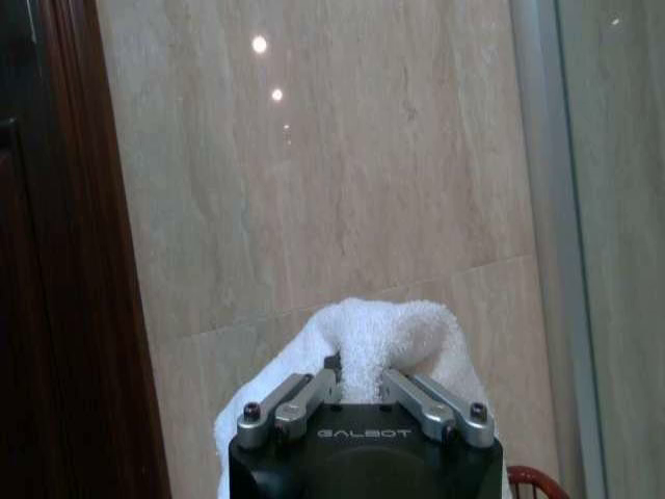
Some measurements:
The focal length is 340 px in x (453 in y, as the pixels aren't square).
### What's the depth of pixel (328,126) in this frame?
Approximately 0.429 meters

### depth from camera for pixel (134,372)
Approximately 0.410 meters

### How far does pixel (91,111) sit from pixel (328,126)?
Approximately 0.279 meters

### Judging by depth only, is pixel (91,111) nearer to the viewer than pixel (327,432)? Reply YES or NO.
NO

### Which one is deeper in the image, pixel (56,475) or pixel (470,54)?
Pixel (56,475)

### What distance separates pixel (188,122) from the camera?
Approximately 0.421 meters

